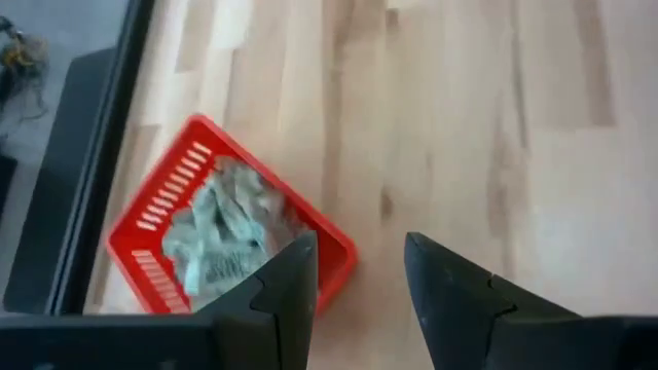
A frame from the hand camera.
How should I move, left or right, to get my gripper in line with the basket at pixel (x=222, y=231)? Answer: left
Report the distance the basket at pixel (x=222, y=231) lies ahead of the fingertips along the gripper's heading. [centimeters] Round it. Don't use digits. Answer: nine centimetres
